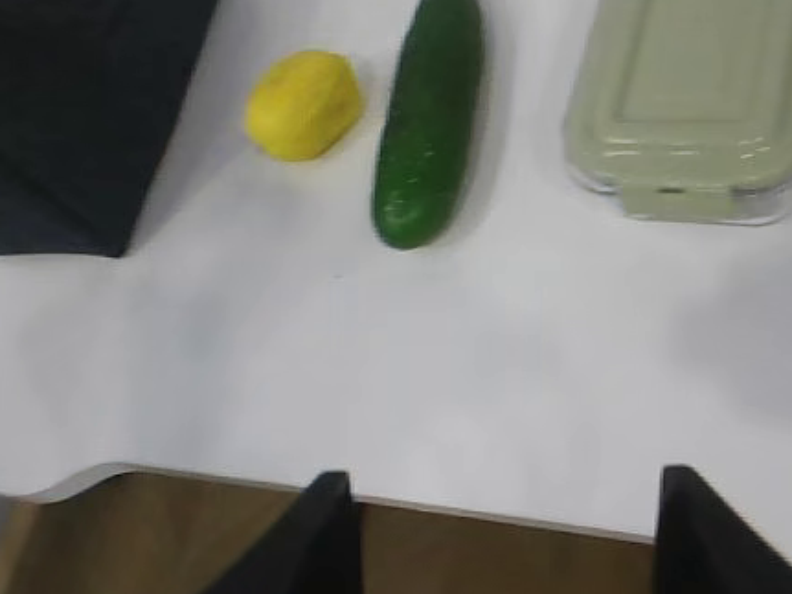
Question: To swap the places of the cucumber and the lemon, which way in the image must the lemon move, left or right?
Answer: right

Question: Reading this image like a line of English text, which would you reach first, the cucumber or the lemon?
Answer: the lemon

Question: If this photo were rotated 180 degrees, would the pale green lunch box located at (702, 98) end up right of centre?
Answer: no

